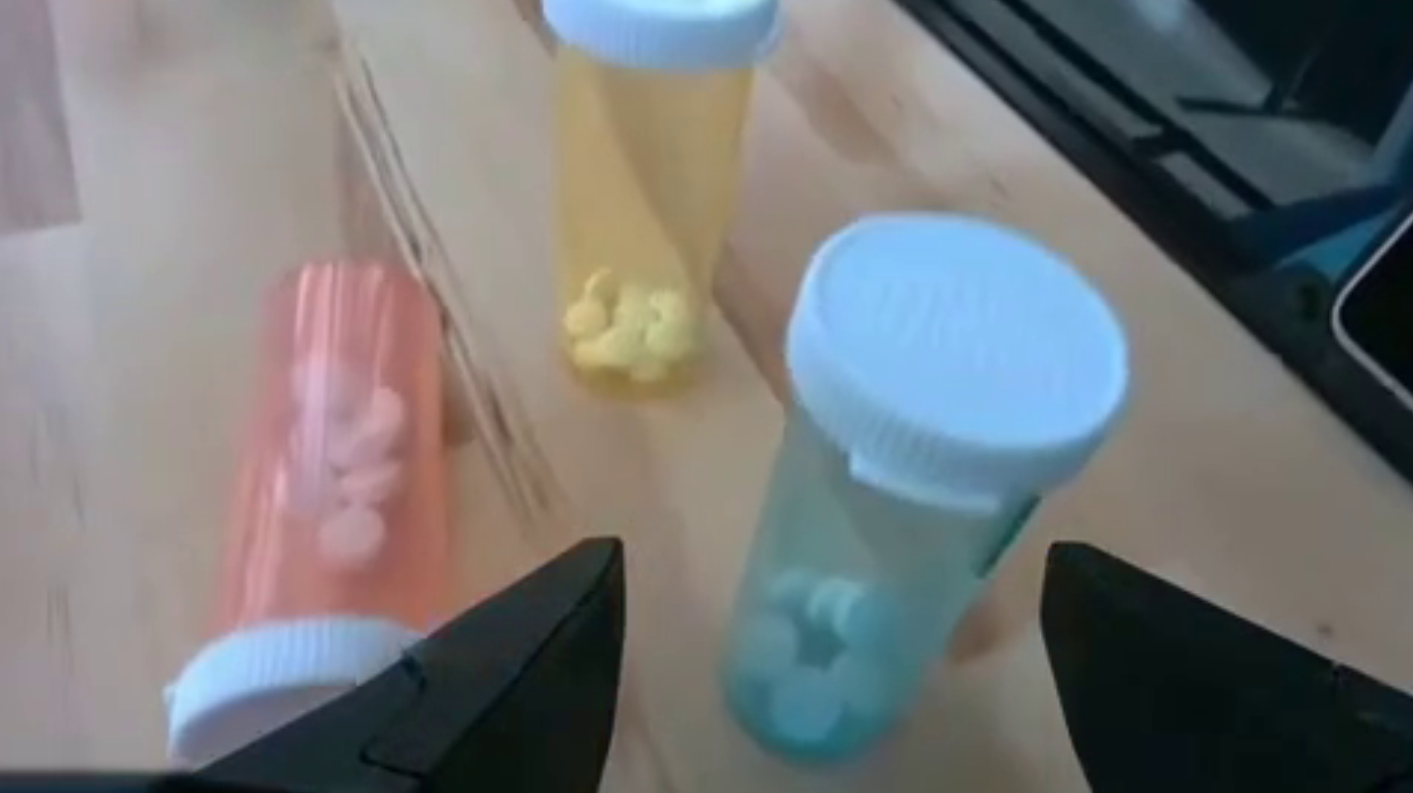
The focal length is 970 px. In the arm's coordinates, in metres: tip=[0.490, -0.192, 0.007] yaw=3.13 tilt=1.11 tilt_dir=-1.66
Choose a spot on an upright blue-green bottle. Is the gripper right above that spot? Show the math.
Upright blue-green bottle: pixel (915, 488)
Going straight down, the gripper lands at: (855, 588)
Offset right in the picture ≈ -0.004 m
Offset up in the picture ≈ -0.016 m (measured in the arm's xy plane; from this camera angle, the point appears above the landing spot)
Picture right, in the arm's axes = (cos(yaw), sin(yaw)) = (cos(3.13), sin(3.13)) = (-1.000, 0.012)
Picture up, in the arm's axes = (-sin(yaw), cos(yaw)) = (-0.012, -1.000)
Move = offset right * picture right + offset up * picture up = -0.004 * (-1.000, 0.012) + (-0.016) * (-0.012, -1.000) = (0.004, 0.016) m
Target = tip + move = (0.490, -0.192) + (0.004, 0.016) = (0.494, -0.176) m
Length of the move = sqrt(0.004^2 + 0.016^2) = 0.016 m
Lined up (within 0.02 m)? 0.016 < 0.02, so yes
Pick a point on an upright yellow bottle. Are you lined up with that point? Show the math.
Upright yellow bottle: pixel (645, 141)
Going straight down, the gripper lands at: (855, 588)
Offset right in the picture ≈ -0.028 m
Offset up in the picture ≈ 0.041 m
Picture right, in the arm's axes = (cos(yaw), sin(yaw)) = (cos(3.13), sin(3.13)) = (-1.000, 0.012)
Picture up, in the arm's axes = (-sin(yaw), cos(yaw)) = (-0.012, -1.000)
Move = offset right * picture right + offset up * picture up = -0.028 * (-1.000, 0.012) + 0.041 * (-0.012, -1.000) = (0.028, -0.041) m
Target = tip + move = (0.490, -0.192) + (0.028, -0.041) = (0.518, -0.233) m
Length of the move = sqrt(0.028^2 + (-0.041)^2) = 0.050 m
Lined up (within 0.02 m)? 0.050 >= 0.02, so no
